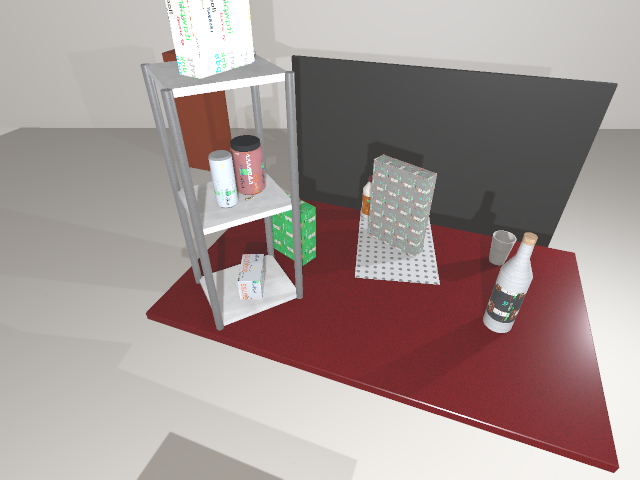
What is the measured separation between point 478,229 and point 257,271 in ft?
3.79

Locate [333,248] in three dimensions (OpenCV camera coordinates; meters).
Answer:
(0.047, 0.030, 1.393)

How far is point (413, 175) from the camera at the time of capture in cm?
120.3

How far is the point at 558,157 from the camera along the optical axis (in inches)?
61.14

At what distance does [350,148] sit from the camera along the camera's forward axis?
6.072 feet

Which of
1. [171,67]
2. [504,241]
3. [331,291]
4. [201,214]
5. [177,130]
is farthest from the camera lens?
[504,241]

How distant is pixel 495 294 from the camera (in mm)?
1047

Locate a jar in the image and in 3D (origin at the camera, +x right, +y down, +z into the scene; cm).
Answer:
(248,164), at (-17.6, -18.6, 98.1)

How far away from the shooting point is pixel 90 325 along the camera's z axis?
2.15 meters

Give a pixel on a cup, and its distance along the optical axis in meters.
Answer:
(501, 248), 1.270 meters

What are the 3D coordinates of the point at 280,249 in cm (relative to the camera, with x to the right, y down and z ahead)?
(-13.5, 3.3, 136.8)

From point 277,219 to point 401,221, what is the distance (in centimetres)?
40.8

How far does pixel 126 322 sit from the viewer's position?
2.17 m

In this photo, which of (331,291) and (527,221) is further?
(527,221)

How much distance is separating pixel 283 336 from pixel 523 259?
0.64m

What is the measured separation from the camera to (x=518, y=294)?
1003mm

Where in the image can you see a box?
[400,204]

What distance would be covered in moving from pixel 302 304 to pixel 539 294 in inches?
28.26

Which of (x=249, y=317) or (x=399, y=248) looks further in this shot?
(x=399, y=248)

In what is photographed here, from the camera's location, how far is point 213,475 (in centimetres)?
154.4

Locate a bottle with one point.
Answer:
(510,288)
